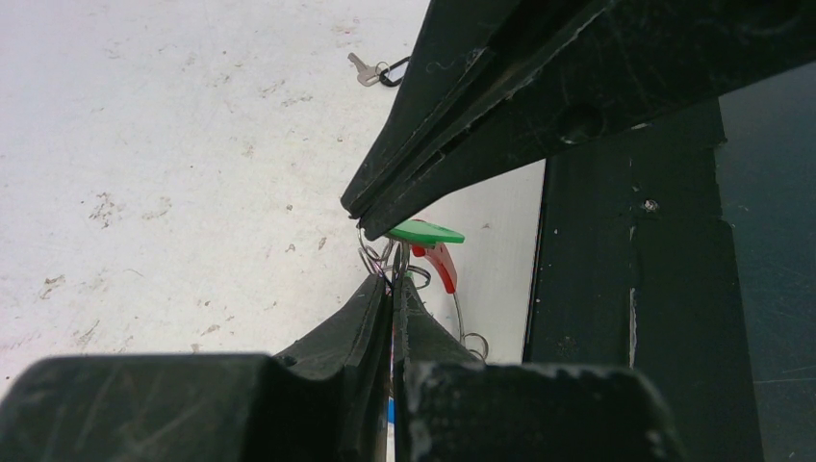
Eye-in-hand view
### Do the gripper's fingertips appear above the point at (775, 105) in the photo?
no

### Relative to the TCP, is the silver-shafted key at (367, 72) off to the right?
no

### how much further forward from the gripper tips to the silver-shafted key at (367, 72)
298 millimetres

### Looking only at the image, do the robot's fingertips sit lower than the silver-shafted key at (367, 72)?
yes

